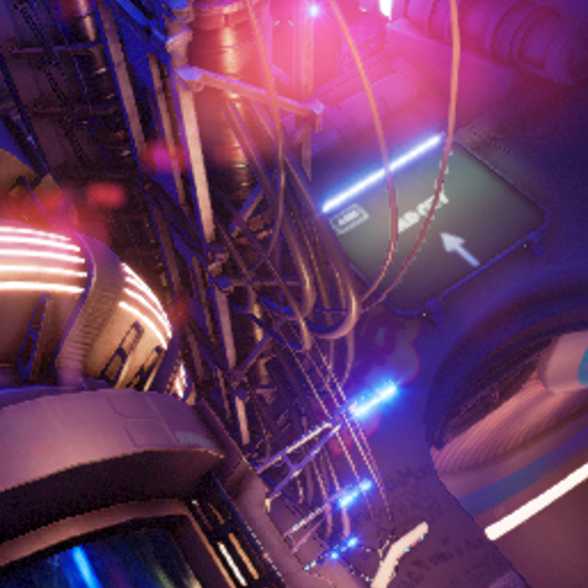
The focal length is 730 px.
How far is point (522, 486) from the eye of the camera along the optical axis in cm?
6250

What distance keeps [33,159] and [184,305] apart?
766cm

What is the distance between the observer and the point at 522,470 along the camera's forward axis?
206 ft

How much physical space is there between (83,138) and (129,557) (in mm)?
10143

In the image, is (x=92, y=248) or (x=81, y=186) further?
(x=81, y=186)

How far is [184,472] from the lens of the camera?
23.7ft

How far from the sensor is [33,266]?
6.47 meters

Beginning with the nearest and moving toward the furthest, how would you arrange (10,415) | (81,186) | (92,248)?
1. (10,415)
2. (92,248)
3. (81,186)

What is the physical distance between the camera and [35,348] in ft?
21.8

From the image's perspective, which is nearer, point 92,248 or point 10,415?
point 10,415

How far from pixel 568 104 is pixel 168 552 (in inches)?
1295

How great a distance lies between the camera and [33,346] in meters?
6.66

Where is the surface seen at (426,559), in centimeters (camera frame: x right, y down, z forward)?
(366, 801, 2596)

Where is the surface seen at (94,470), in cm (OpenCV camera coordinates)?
(-166, 141, 601)

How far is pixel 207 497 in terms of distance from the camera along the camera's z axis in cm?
783

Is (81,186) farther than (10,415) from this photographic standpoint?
Yes

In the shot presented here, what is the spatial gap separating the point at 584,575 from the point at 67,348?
59.7 metres

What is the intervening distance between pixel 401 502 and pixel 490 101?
18.8m

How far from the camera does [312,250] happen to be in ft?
39.6

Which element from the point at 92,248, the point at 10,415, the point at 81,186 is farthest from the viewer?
the point at 81,186

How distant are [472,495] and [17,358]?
52151 mm

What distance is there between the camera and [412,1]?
36176 mm

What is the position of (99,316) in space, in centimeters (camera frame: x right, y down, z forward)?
(-202, 23, 735)
